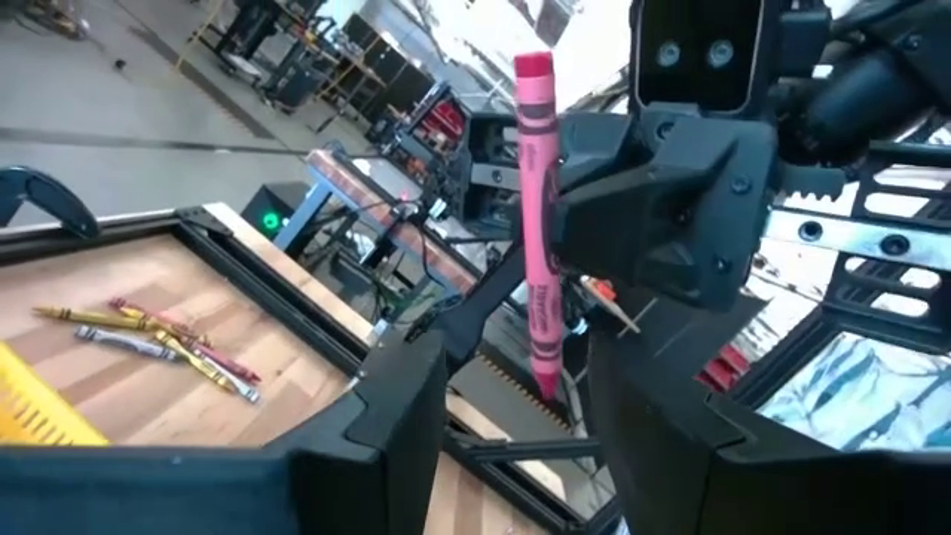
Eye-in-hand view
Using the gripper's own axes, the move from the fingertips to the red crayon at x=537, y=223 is 0.4 cm to the right, 2.7 cm up and 1.6 cm forward.
